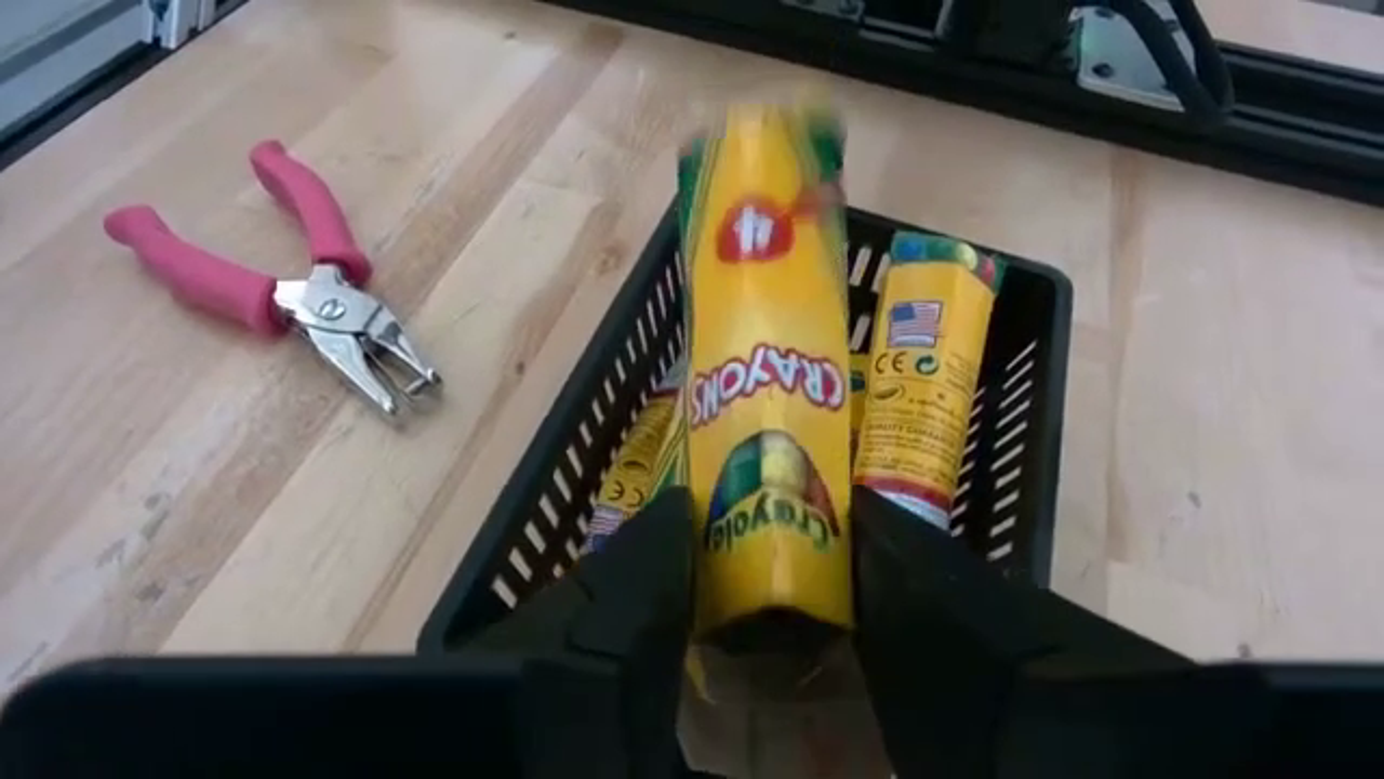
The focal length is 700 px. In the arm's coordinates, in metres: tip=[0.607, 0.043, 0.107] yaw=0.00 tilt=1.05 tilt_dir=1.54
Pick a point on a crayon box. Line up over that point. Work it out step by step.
Crayon box: pixel (755, 390)
Spot straight below the gripper: (762, 511)
Offset right in the picture: about -0.003 m
Offset up in the picture: about 0.010 m
Picture right, in the arm's axes = (cos(yaw), sin(yaw)) = (cos(0.00), sin(0.00)) = (1.000, 0.000)
Picture up, in the arm's axes = (-sin(yaw), cos(yaw)) = (0.000, 1.000)
Move = offset right * picture right + offset up * picture up = -0.003 * (1.000, 0.000) + 0.010 * (0.000, 1.000) = (-0.003, 0.010) m
Goal = tip + move = (0.607, 0.043) + (-0.003, 0.010) = (0.604, 0.053) m
Distance to move = sqrt((-0.003)^2 + 0.010^2) = 0.010 m
Lined up already (within 0.02 m)? 0.010 < 0.02, so yes
